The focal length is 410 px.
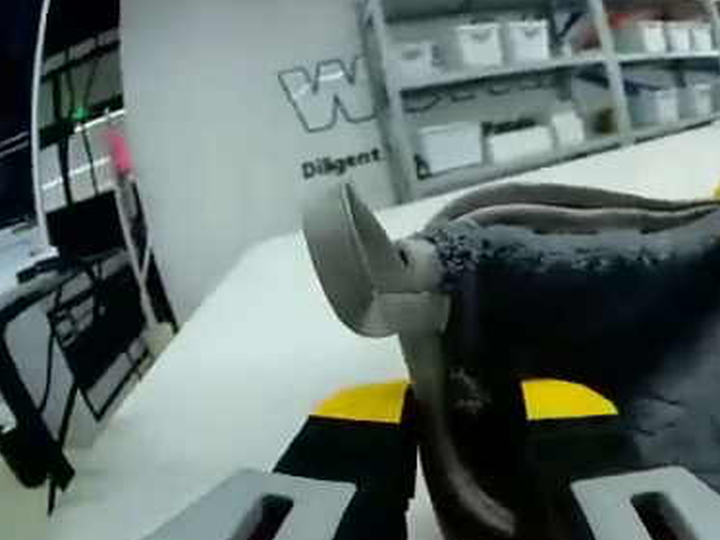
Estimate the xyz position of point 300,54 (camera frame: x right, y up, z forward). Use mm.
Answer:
(-463, 1405, 2474)

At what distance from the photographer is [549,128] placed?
2.397m

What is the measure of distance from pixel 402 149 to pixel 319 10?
1.280 meters

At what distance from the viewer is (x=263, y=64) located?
8.065 feet

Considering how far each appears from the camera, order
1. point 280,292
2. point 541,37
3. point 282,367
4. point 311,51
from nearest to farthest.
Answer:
point 282,367, point 280,292, point 541,37, point 311,51

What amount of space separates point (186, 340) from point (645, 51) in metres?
3.203

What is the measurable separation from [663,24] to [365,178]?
8.614 ft

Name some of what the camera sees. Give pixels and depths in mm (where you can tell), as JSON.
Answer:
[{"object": "shelves", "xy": [564, 83], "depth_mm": 2644}, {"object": "wall", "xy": [217, 103], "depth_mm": 2463}, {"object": "grey towel", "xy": [699, 334]}, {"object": "white bench", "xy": [217, 373], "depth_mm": 339}]

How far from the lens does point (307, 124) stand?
258.9cm

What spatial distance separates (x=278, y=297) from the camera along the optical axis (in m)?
0.532

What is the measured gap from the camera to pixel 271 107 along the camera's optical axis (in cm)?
253.2

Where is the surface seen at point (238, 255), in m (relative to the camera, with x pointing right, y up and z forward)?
(-0.832, 0.074, 2.712)

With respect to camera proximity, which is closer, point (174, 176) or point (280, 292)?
point (280, 292)

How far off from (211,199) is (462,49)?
183.3 centimetres

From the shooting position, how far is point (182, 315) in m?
2.709

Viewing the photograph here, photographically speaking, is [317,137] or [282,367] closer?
[282,367]

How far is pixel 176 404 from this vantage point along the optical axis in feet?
0.971

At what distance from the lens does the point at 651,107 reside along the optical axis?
2.347m
